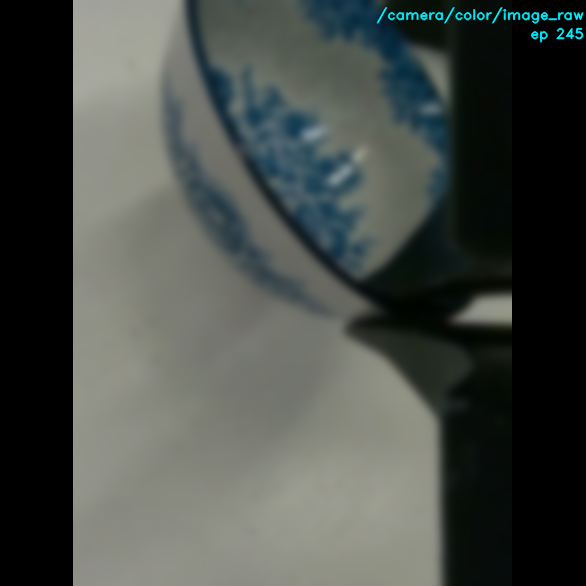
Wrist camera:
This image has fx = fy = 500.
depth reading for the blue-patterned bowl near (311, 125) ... 18.3 cm
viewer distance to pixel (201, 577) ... 18.7 cm
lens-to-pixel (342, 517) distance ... 21.0 cm
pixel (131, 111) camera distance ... 22.8 cm
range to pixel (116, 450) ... 18.9 cm
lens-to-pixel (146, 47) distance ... 23.9 cm
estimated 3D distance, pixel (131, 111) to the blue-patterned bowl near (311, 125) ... 9.5 cm
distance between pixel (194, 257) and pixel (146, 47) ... 10.9 cm
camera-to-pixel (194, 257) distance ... 21.9 cm
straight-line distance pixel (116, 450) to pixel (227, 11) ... 16.0 cm
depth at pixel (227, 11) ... 15.4 cm
